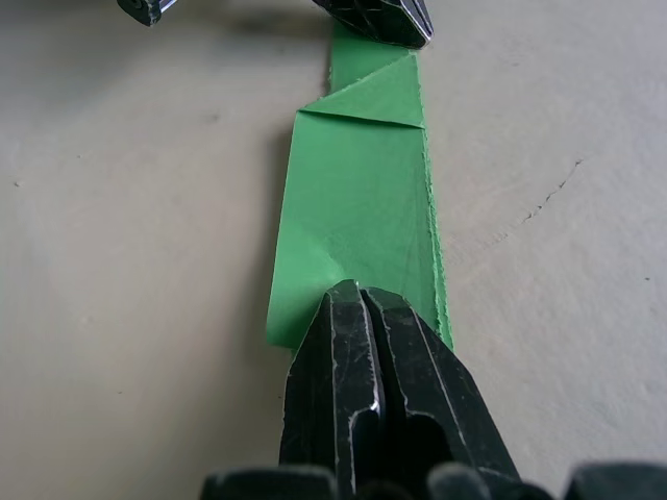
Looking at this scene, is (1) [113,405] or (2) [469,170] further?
(2) [469,170]

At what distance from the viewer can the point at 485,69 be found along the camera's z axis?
0.150m

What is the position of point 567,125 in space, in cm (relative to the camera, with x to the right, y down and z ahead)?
(7.9, -4.1, 13.7)

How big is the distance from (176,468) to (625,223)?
0.137m

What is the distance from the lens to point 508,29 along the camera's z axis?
0.527ft

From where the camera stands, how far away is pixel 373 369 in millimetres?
64

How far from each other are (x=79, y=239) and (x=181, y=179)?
3.5 centimetres

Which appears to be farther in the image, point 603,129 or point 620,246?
point 603,129

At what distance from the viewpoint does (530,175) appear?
0.127m

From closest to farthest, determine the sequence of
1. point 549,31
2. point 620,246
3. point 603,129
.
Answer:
1. point 620,246
2. point 603,129
3. point 549,31

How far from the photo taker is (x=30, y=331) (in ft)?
0.355

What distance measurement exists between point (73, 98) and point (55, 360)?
0.323ft

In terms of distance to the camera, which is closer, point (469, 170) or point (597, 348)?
point (597, 348)

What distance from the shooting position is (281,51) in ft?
0.514

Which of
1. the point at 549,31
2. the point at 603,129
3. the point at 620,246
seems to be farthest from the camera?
the point at 549,31

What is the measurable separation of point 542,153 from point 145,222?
127 mm

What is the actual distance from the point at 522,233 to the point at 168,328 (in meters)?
0.102

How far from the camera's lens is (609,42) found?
0.511 feet

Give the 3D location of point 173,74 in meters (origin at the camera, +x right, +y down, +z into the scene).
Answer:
(-0.061, -0.066, 0.153)

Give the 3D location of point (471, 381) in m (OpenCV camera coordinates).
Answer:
(0.022, 0.021, 0.065)

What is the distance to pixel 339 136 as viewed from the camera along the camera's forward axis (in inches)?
5.14

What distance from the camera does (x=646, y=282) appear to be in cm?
11.0

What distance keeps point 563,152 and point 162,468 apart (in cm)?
14.5
